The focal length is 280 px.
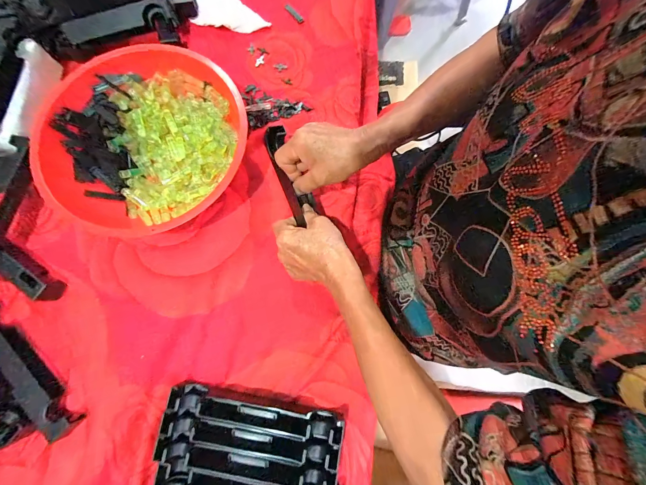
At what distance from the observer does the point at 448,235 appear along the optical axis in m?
0.284

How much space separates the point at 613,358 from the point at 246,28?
0.580 metres

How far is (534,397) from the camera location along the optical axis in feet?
0.632

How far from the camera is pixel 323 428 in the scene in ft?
1.023

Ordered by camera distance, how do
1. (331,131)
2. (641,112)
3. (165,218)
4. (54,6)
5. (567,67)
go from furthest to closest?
1. (54,6)
2. (165,218)
3. (331,131)
4. (567,67)
5. (641,112)

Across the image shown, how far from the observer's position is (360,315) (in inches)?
10.46

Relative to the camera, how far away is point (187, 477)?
0.974 feet

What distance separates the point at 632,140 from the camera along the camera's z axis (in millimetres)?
131

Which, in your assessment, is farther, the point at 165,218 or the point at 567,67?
the point at 165,218

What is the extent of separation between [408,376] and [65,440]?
41.0cm

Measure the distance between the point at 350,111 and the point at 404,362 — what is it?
0.352 meters

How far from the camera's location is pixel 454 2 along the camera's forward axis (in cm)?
104.9

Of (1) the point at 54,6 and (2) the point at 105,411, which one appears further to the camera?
(1) the point at 54,6

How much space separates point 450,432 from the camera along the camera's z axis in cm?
21.0

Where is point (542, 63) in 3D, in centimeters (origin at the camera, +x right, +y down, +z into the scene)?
(15.8, -12.9, 20.1)

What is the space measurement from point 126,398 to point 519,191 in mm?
461

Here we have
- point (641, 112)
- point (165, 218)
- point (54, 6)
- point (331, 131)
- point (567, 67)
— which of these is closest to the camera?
point (641, 112)

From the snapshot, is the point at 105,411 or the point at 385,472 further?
the point at 385,472

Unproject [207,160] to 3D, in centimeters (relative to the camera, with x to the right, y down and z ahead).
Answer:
(-15.4, -10.9, 37.4)

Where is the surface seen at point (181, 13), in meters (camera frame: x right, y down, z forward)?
(-0.222, -0.359, 0.438)

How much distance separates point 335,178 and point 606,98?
215 mm

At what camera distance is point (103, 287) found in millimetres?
366

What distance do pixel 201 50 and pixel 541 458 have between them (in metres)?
0.611
